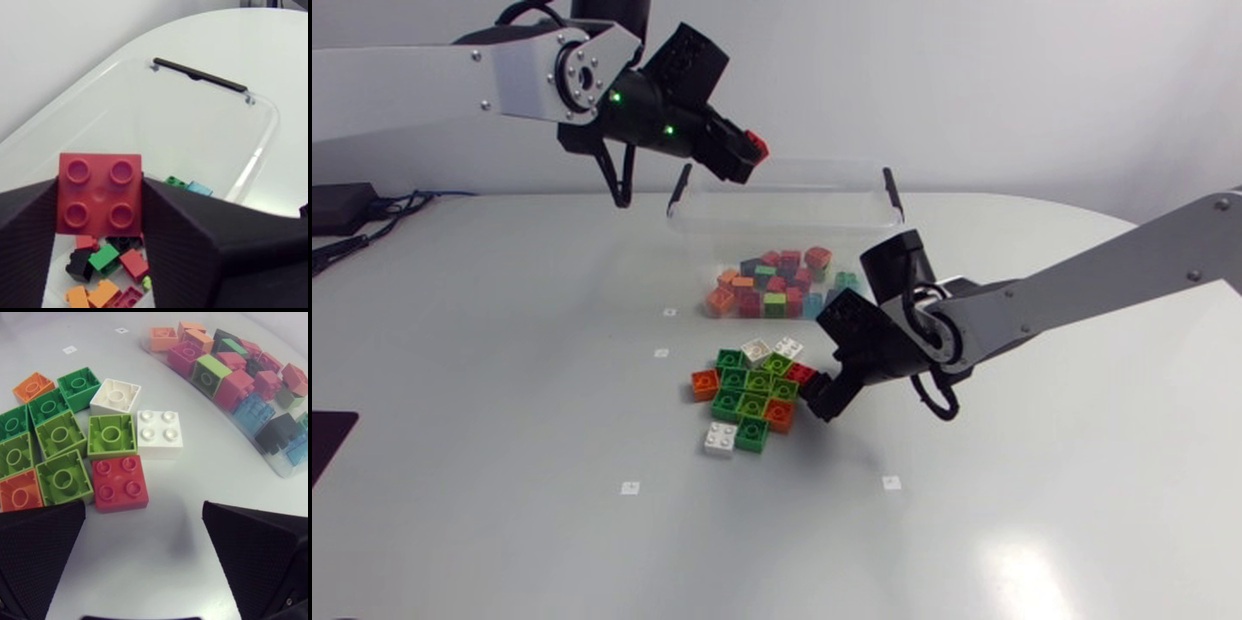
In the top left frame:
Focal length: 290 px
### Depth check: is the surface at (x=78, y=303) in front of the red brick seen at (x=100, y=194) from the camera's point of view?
nope

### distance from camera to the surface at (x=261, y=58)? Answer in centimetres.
about 59.9 cm

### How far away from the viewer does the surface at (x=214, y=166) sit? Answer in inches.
about 13.1 in

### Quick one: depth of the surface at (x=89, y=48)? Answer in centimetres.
about 60.2 cm

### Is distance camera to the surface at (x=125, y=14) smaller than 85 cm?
yep

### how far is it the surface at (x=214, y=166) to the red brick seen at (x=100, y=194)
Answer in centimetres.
about 24.9 cm

